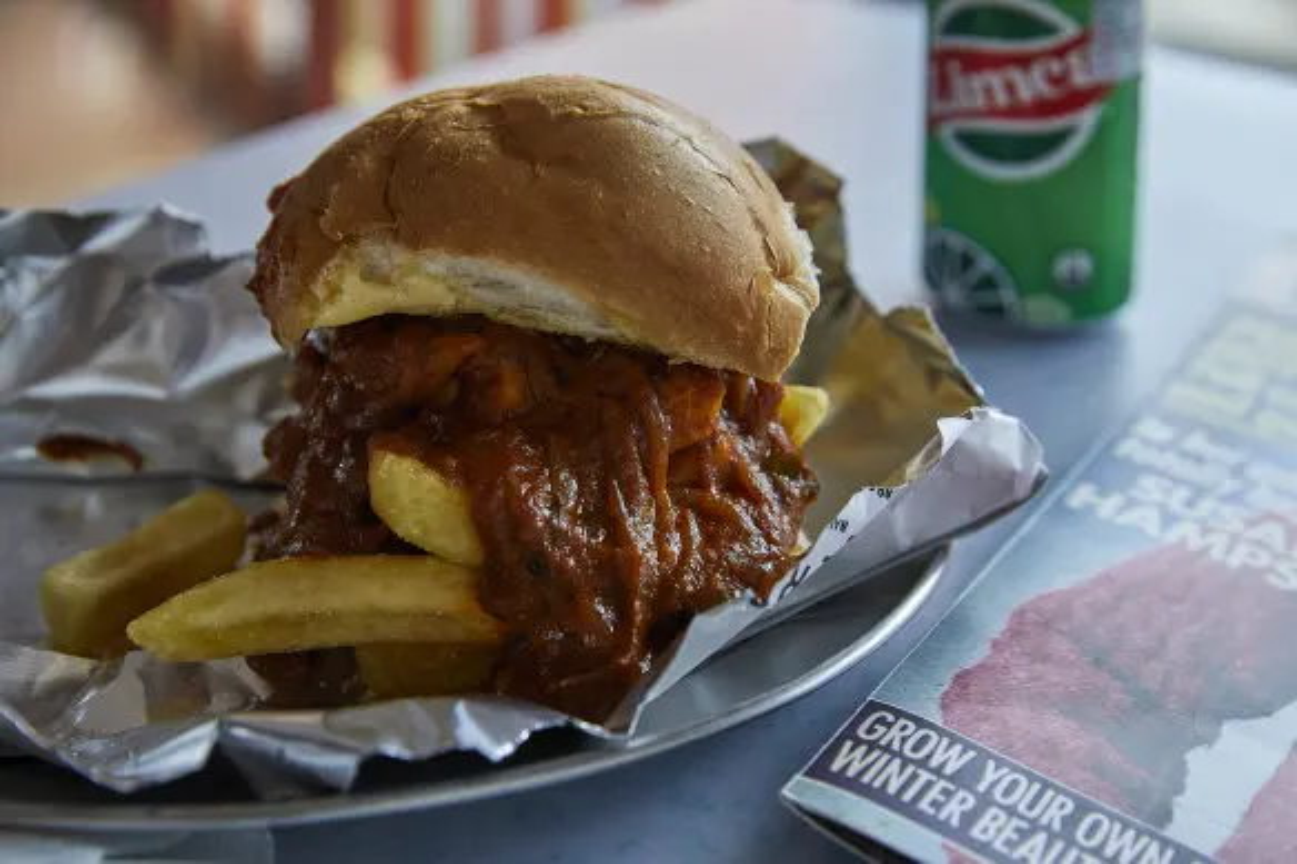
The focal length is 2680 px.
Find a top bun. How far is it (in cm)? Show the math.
Location: (545, 227)
Opposite edges: (269, 205), (807, 245)
Span in the image = √((807 − 269)² + (245 − 205)²) = 539 px
Actual span ≈ 10.5 cm
Distance from the camera = focal length × actual span / span in the image = 2680 × 10.5 / 539 = 52.2 cm
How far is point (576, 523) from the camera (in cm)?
51.5
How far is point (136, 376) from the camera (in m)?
0.65
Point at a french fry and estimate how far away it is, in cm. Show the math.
Location: (318, 609)
Opposite edges: (132, 623), (474, 596)
Span in the image = √((474 − 132)² + (623 − 596)²) = 343 px
Actual span ≈ 6.4 cm
Distance from the camera = focal length × actual span / span in the image = 2680 × 6.4 / 343 = 50.0 cm
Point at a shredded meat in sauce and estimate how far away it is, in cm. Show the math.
Location: (551, 485)
Opposite edges: (280, 423), (791, 551)
Span in the image = √((791 − 280)² + (551 − 423)²) = 527 px
Actual span ≈ 10.3 cm
Distance from the camera = focal length × actual span / span in the image = 2680 × 10.3 / 527 = 52.4 cm
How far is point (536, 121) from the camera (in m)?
0.53
